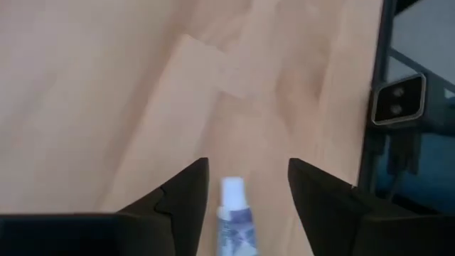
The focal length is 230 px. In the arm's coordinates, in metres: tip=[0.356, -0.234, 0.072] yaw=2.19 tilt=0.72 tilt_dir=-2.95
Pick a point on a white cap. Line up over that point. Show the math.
White cap: pixel (232, 187)
Spot straight below the gripper: (209, 181)
Gap right in the picture ≈ 0.013 m
Gap up in the picture ≈ -0.004 m
Picture right, in the arm's axes = (cos(yaw), sin(yaw)) = (cos(2.19), sin(2.19)) = (-0.580, 0.814)
Picture up, in the arm's axes = (-sin(yaw), cos(yaw)) = (-0.814, -0.580)
Move = gap right × picture right + gap up × picture up = 0.013 × (-0.580, 0.814) + (-0.004) × (-0.814, -0.580) = (-0.004, 0.013) m
New position = tip + move = (0.356, -0.234) + (-0.004, 0.013) = (0.352, -0.221) m
Length of the move = √((-0.004)² + 0.013²) = 0.014 m
Lined up to begin with (within 0.02 m)? 0.014 < 0.02, so yes
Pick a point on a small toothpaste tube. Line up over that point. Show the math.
Small toothpaste tube: pixel (236, 225)
Spot straight below the gripper: (209, 181)
Gap right in the picture ≈ 0.016 m
Gap up in the picture ≈ -0.030 m
Picture right, in the arm's axes = (cos(yaw), sin(yaw)) = (cos(2.19), sin(2.19)) = (-0.580, 0.814)
Picture up, in the arm's axes = (-sin(yaw), cos(yaw)) = (-0.814, -0.580)
Move = gap right × picture right + gap up × picture up = 0.016 × (-0.580, 0.814) + (-0.030) × (-0.814, -0.580) = (0.015, 0.030) m
New position = tip + move = (0.356, -0.234) + (0.015, 0.030) = (0.371, -0.204) m
Length of the move = √(0.015² + 0.030²) = 0.034 m
Lined up to begin with (within 0.02 m)? 0.034 ≥ 0.02, so no
